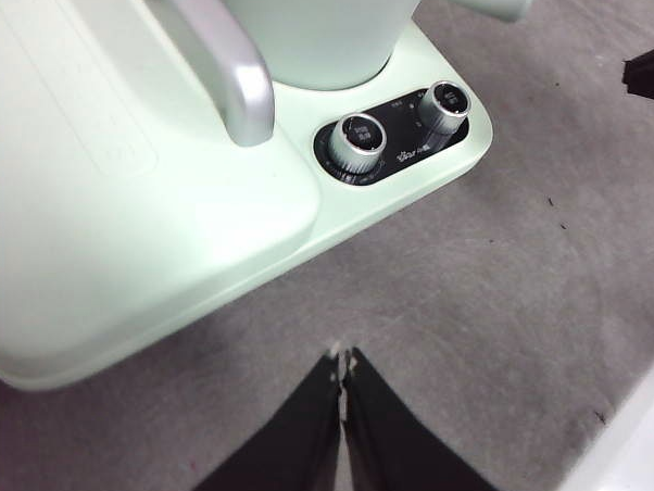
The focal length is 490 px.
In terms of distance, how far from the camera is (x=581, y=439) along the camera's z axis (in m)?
0.334

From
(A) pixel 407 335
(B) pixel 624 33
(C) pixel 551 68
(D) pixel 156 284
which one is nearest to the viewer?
(D) pixel 156 284

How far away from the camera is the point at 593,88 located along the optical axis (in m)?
0.538

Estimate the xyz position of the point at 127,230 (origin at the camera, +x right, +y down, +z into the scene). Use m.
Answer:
(-0.087, -0.006, 0.218)

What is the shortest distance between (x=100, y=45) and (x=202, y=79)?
53 mm

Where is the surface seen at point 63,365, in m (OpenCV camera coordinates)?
(-0.108, 0.049, 0.207)

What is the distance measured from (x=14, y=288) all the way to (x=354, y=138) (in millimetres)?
188

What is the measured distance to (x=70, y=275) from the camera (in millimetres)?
204

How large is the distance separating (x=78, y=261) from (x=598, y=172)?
45.9cm

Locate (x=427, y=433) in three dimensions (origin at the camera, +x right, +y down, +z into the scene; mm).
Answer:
(17, 31, 81)

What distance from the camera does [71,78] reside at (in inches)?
9.68

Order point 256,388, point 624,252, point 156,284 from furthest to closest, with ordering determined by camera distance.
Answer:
point 624,252, point 256,388, point 156,284

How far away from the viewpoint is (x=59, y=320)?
0.640ft

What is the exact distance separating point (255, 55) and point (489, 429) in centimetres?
26.5

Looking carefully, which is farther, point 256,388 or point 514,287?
point 514,287

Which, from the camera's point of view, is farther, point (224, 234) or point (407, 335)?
point (407, 335)

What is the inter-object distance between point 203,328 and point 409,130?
0.617ft

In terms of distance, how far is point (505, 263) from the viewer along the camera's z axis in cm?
38.8

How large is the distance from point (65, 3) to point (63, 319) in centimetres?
17.6

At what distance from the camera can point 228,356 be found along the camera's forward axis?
0.962ft

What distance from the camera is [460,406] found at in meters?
0.320

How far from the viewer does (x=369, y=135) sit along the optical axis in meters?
0.300

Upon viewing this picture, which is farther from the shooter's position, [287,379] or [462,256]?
[462,256]
